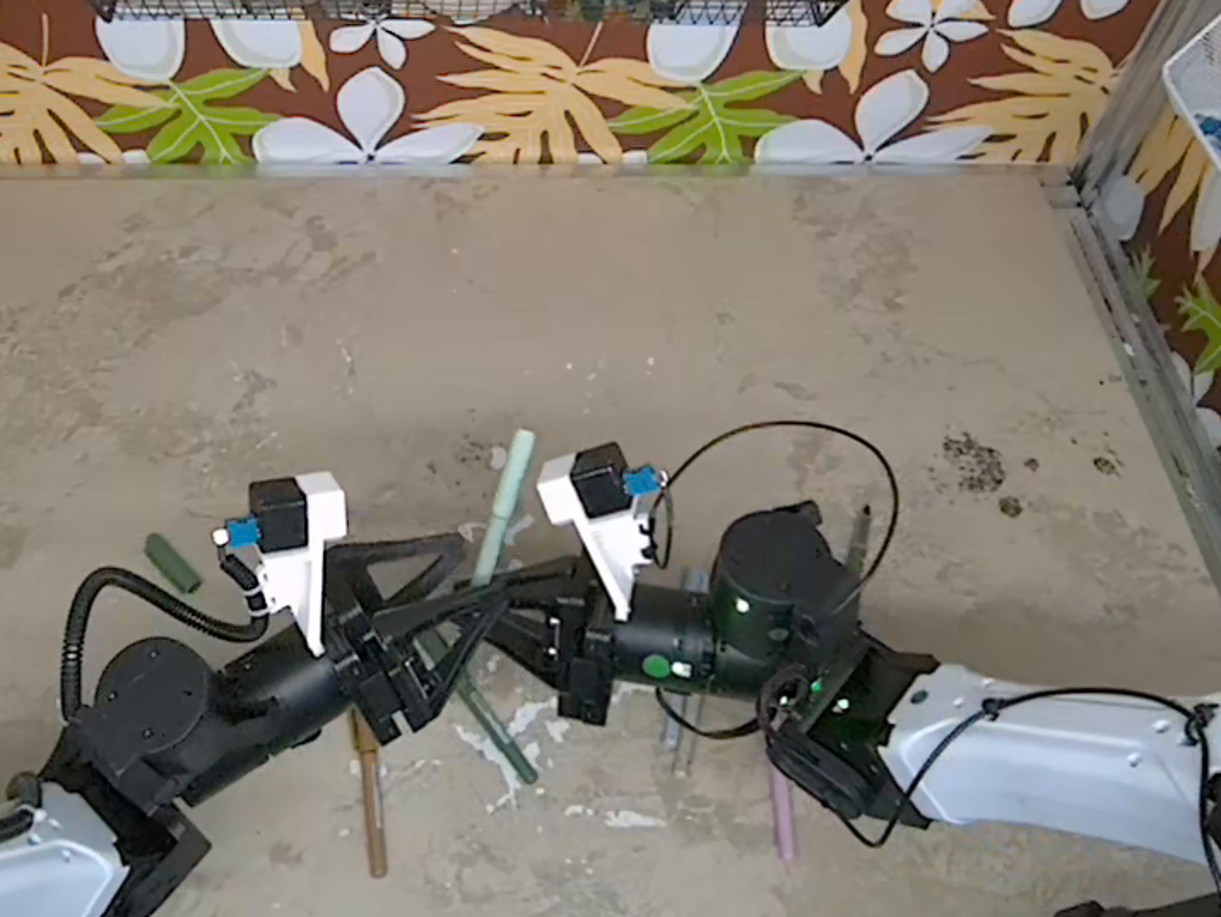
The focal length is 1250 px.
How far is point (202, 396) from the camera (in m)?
1.071
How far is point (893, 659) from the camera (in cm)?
67.0
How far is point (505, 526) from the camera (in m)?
0.724
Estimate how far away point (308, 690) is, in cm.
67.3
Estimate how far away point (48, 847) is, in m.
0.585
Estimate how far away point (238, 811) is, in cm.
85.0
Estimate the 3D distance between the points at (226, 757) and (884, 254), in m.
0.785
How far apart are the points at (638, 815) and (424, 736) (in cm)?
15.5
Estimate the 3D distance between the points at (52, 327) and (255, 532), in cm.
52.8
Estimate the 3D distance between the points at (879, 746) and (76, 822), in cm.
40.0
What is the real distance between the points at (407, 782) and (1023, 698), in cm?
43.4
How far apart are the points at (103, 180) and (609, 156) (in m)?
0.509
